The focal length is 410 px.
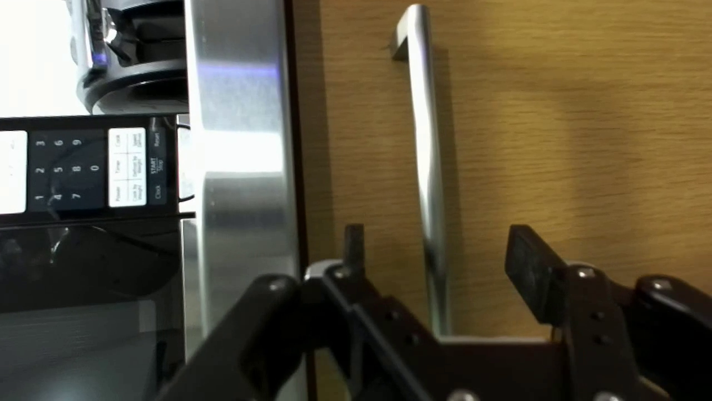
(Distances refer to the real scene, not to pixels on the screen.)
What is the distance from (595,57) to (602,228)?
0.084m

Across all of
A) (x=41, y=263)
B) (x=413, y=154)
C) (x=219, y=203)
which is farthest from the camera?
(x=41, y=263)

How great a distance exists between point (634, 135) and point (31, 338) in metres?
0.447

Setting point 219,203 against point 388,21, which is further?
point 388,21

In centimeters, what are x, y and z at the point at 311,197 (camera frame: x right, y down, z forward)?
(-2.1, -0.2, 17.7)

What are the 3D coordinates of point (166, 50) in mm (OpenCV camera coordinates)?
(-184, -145, 391)

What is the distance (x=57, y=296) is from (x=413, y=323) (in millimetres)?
358

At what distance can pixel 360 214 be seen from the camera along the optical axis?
18.1 centimetres

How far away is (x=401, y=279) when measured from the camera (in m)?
0.183

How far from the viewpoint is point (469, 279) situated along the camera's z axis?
184mm

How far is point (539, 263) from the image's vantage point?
0.135 m

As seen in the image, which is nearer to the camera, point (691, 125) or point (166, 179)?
point (691, 125)

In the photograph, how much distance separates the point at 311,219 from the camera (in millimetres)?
176

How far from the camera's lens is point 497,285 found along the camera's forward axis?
0.185m

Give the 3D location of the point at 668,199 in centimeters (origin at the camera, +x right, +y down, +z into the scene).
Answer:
(15.3, -0.1, 20.3)

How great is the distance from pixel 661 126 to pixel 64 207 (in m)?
0.413

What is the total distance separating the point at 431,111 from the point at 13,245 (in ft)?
1.178

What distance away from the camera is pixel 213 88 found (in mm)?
153

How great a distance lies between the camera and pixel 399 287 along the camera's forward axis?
18.2cm

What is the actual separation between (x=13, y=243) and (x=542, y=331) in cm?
39.1

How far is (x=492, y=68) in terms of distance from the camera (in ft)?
0.632

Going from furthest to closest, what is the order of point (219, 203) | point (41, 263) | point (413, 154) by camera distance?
1. point (41, 263)
2. point (413, 154)
3. point (219, 203)
